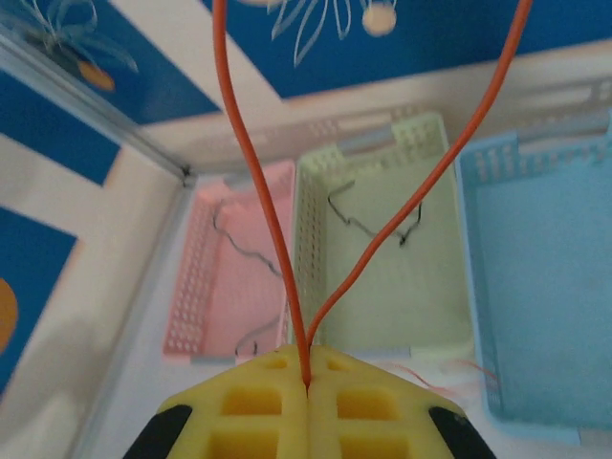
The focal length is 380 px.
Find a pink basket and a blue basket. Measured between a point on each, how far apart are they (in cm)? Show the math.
Pink basket: pixel (228, 311), depth ≈ 61.4 cm
Blue basket: pixel (536, 184), depth ≈ 44.6 cm
Offset in the image plane ≈ 44.4 cm
Depth offset = 61.4 - 44.6 = 16.8 cm
Straight-line distance = sqrt(offset in the image plane^2 + depth offset^2) = sqrt(44.4^2 + 16.8^2) = 47.5 cm
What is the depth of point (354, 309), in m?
0.502
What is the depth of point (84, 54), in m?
0.588
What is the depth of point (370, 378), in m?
0.073
